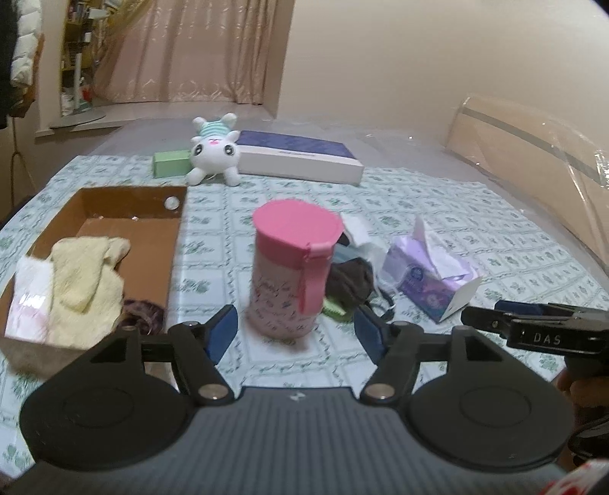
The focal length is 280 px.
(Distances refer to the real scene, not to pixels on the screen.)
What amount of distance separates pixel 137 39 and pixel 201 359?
2.472m

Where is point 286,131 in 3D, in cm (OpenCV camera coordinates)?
(-5.1, -48.3, 120.3)

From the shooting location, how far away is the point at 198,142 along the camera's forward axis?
2.067ft

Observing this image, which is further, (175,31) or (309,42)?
(175,31)

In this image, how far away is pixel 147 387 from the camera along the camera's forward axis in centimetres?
5.7

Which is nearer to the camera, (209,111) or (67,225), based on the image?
(67,225)

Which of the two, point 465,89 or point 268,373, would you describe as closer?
point 268,373

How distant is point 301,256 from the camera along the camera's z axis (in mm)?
255

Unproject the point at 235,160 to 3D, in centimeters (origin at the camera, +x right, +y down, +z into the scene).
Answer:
(-14.8, -19.1, 64.6)

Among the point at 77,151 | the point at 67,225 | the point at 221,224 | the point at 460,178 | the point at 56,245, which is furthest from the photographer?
the point at 77,151

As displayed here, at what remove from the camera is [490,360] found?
0.221 ft

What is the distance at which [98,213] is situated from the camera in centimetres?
43.8

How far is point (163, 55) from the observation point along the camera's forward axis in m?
1.663

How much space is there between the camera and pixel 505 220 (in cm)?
80.2

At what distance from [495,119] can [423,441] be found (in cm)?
199.7

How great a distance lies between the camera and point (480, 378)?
2.23 inches

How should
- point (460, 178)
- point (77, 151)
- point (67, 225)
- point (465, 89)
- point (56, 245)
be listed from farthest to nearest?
point (465, 89) → point (77, 151) → point (460, 178) → point (67, 225) → point (56, 245)

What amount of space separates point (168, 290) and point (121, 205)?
0.930 feet

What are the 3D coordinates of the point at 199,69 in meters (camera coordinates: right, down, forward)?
(-0.758, -1.324, 1.813)

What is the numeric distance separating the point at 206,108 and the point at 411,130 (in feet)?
4.490

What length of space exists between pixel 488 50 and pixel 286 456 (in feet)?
7.682

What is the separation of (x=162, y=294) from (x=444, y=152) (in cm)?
178.9

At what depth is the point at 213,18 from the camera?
1.605 m
